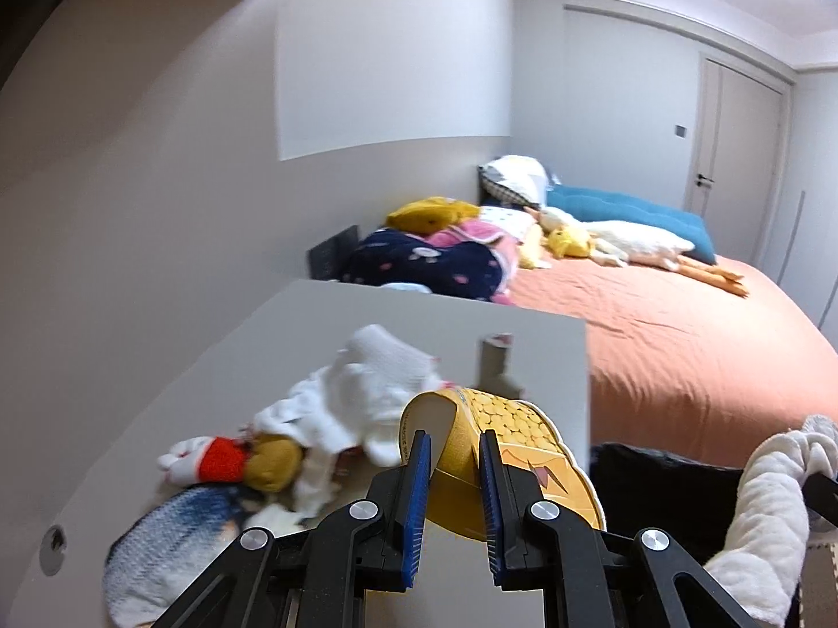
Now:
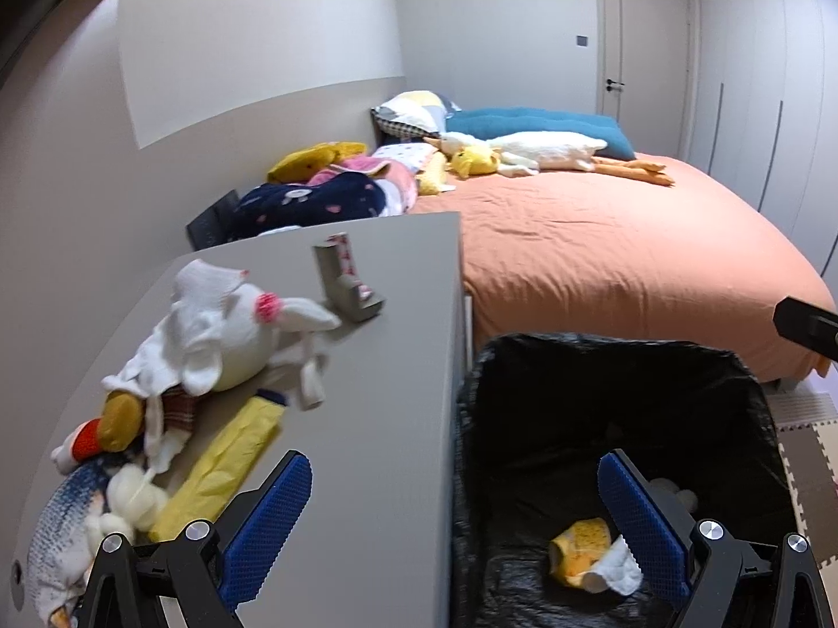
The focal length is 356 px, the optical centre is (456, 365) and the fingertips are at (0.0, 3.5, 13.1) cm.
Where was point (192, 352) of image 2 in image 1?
[381, 425]
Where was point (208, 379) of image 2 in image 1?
[394, 453]
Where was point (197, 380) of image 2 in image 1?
[383, 452]
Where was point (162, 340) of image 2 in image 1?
[322, 390]
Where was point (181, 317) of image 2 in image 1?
[366, 384]
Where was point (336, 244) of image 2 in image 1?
[504, 345]
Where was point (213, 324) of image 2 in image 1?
[404, 403]
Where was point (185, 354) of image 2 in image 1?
[371, 423]
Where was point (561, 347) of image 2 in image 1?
[650, 461]
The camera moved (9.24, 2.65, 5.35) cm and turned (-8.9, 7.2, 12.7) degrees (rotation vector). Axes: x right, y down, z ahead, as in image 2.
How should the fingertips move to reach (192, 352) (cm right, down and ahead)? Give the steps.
In image 1: (381, 425)
Lens distortion: too large to triangulate
Estimated depth ≈ 18.1 cm
Right of the camera ≈ -16.8 cm
Down from the camera ≈ -0.8 cm
From the fingertips = (right, down, depth) - fingertips = (-16.8, -0.8, 18.1) - (0.0, 3.5, 13.1) = (-16.8, -4.3, 5.0) cm
Between the fingers? no
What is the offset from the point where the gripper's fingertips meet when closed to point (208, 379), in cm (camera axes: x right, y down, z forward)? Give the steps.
In image 1: (394, 453)
Lens distortion: too large to triangulate
Estimated depth ≈ 18.0 cm
Right of the camera ≈ -15.3 cm
Down from the camera ≈ 0.9 cm
From the fingertips = (right, down, depth) - fingertips = (-15.3, 0.9, 18.0) - (0.0, 3.5, 13.1) = (-15.3, -2.6, 4.9) cm
Between the fingers? no
